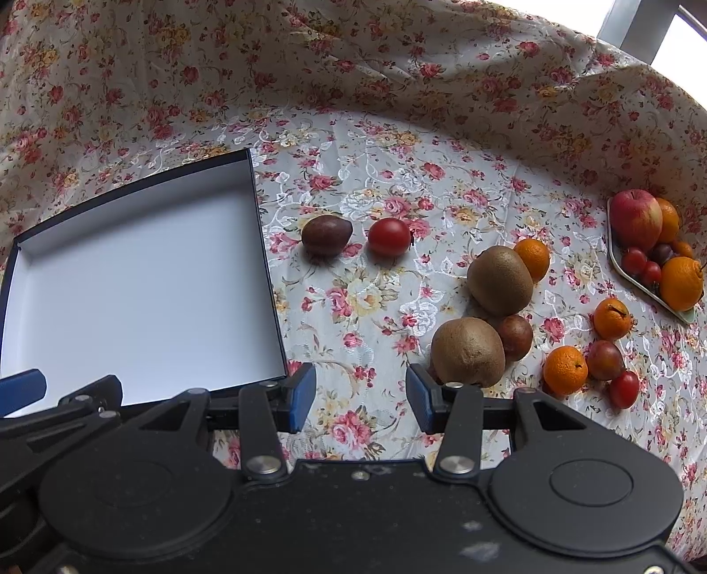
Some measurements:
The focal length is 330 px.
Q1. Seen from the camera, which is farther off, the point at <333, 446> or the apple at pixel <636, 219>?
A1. The apple at pixel <636, 219>

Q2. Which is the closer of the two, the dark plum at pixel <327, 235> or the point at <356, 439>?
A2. The point at <356, 439>

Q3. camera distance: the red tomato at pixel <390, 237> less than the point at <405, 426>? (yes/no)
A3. No

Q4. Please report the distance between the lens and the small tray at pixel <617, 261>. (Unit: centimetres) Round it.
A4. 31 cm

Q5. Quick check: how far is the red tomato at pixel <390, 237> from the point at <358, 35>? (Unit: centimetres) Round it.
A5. 28 cm

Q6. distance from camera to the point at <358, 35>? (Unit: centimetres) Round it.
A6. 33 cm

